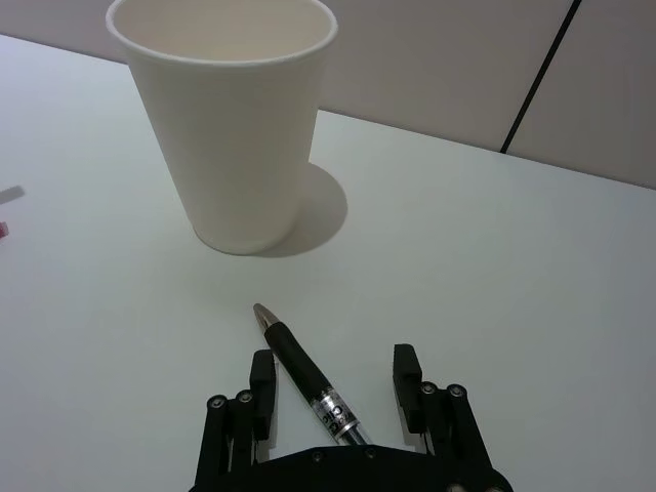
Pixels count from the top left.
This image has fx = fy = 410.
[request] At which pixel can you see the slim black pen, and how far away, in cm?
[reply] (302, 380), 17.6 centimetres
[request] Let me know the depth of pixel (385, 393). In cm, please.
[reply] 19.4 centimetres
[request] At what distance from the camera does pixel (601, 121) appear (cm)?
[reply] 28.4 centimetres
